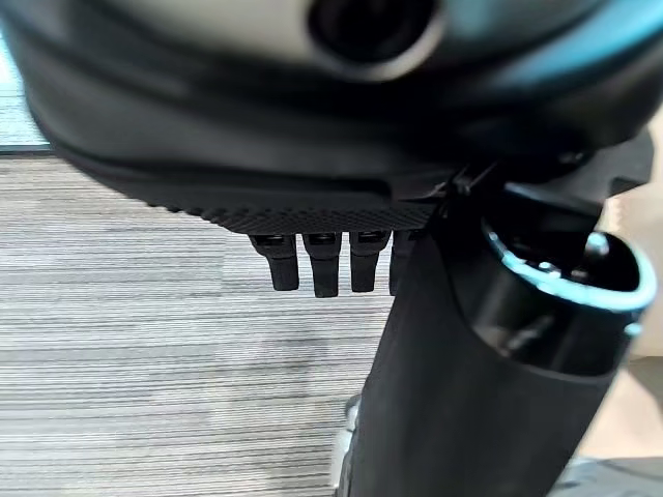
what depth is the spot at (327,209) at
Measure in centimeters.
approx. 7.4 centimeters
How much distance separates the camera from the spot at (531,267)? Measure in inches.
approx. 2.3 inches
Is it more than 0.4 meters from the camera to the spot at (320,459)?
yes
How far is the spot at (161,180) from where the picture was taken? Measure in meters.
approx. 0.060 meters
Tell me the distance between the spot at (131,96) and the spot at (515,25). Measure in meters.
approx. 0.056 meters
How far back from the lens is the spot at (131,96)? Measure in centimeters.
approx. 4.8 centimeters
